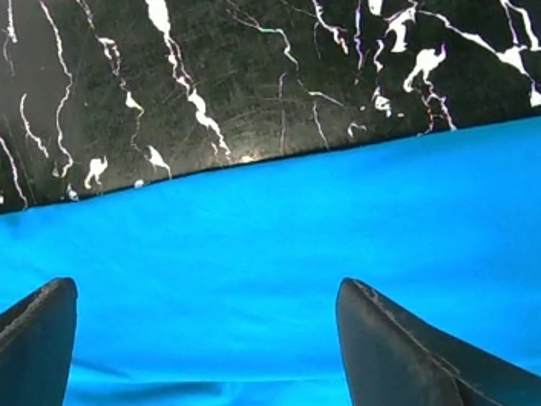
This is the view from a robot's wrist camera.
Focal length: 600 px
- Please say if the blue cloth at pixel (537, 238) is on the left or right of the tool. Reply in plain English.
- In this image, the blue cloth sits on the gripper's right.
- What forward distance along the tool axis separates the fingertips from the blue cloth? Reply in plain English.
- Moving straight along its axis, the tool tip reaches the level of the blue cloth after 78 mm.
